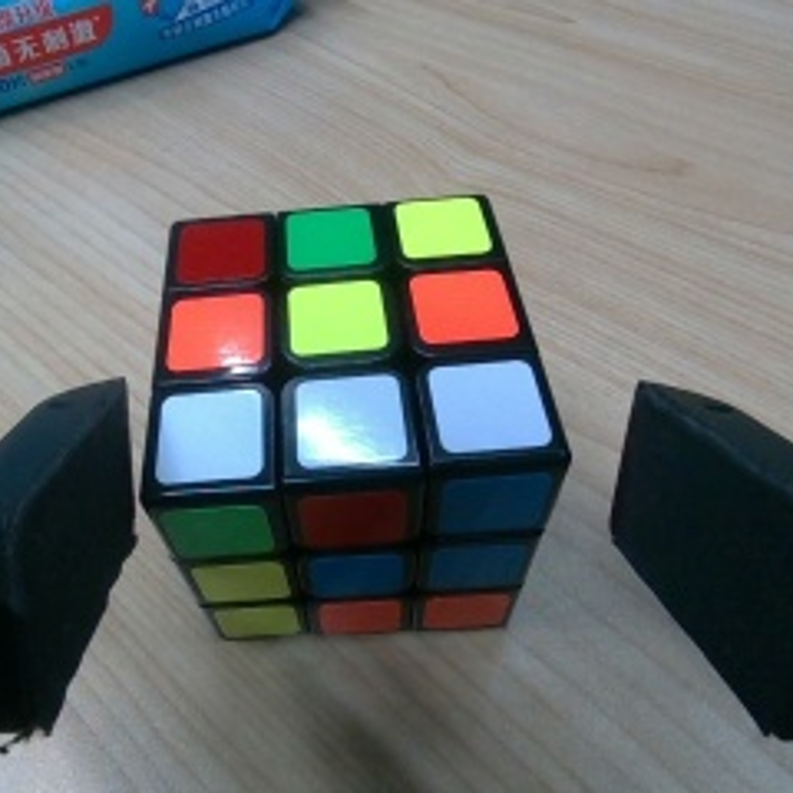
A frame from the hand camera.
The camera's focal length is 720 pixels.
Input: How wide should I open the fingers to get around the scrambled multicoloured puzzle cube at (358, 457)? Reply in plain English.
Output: 4.7 cm wide.
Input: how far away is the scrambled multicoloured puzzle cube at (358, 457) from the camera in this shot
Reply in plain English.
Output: Around 8.1 cm.
